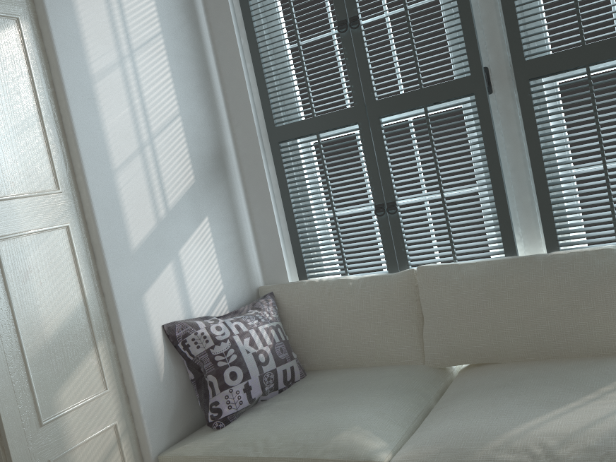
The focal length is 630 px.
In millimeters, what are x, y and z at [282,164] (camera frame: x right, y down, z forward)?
(-98, -259, 2453)

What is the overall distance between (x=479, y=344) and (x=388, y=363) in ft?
1.12

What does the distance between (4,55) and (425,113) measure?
1.30 m

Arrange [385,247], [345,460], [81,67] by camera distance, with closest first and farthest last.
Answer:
[345,460] < [81,67] < [385,247]

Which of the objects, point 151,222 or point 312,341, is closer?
point 151,222

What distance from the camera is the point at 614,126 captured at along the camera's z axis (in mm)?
1876

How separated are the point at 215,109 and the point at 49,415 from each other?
129 centimetres

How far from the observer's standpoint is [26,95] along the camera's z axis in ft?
5.91

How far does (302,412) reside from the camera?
1959mm

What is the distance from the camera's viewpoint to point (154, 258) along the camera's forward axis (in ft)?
6.84

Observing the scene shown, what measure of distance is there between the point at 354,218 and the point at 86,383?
1.07m

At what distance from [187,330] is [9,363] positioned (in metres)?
0.59

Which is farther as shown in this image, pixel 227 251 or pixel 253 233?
pixel 253 233

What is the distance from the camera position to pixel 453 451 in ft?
5.02

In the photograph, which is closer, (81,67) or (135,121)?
(81,67)

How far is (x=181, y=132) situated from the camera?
7.53 ft

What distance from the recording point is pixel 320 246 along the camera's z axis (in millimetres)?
2433

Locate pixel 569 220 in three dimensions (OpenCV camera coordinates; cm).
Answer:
(83, -3, 198)

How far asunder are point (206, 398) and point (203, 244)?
56cm

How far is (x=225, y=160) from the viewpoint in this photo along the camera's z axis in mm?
2496

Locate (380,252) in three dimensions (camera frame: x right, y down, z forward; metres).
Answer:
(0.27, 0.08, 2.32)

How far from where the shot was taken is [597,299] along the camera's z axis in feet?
6.05

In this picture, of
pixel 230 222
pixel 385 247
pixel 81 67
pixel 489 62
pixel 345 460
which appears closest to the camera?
pixel 345 460
